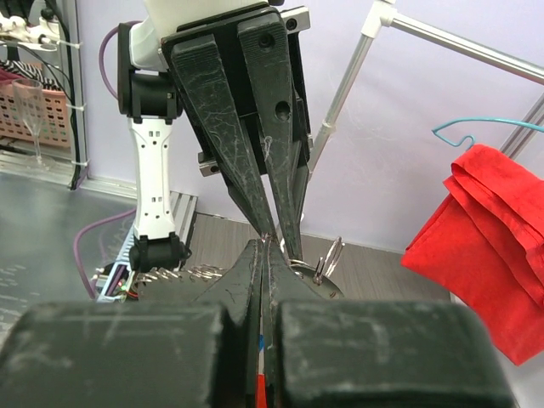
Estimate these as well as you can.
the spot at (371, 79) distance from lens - 726 mm
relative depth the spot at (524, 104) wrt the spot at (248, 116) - 573 mm
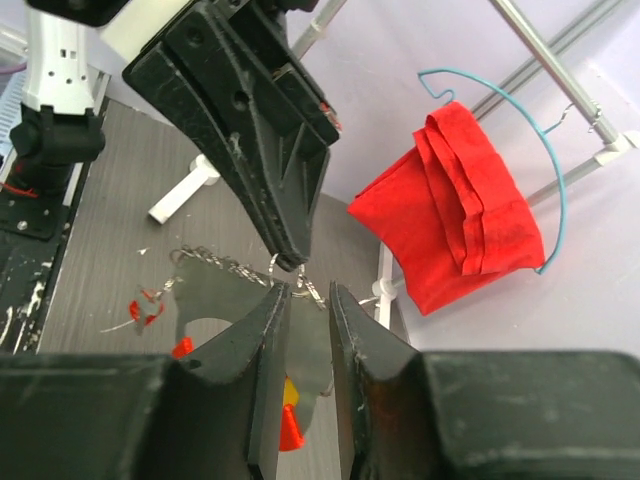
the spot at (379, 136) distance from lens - 956 mm
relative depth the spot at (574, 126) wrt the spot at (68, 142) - 247 mm
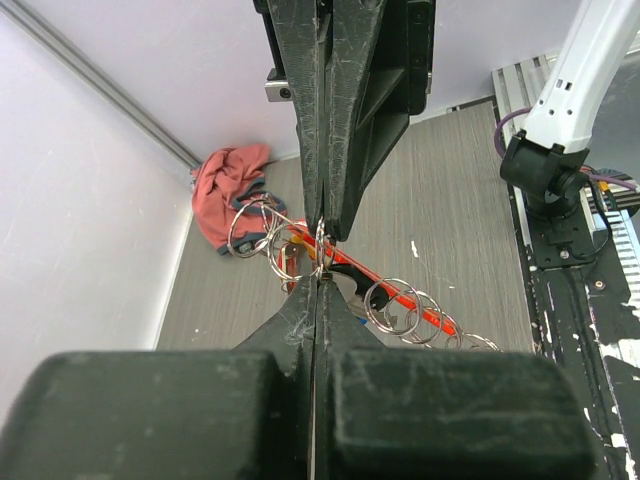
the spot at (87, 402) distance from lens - 31 mm
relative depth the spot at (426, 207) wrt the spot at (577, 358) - 200 mm
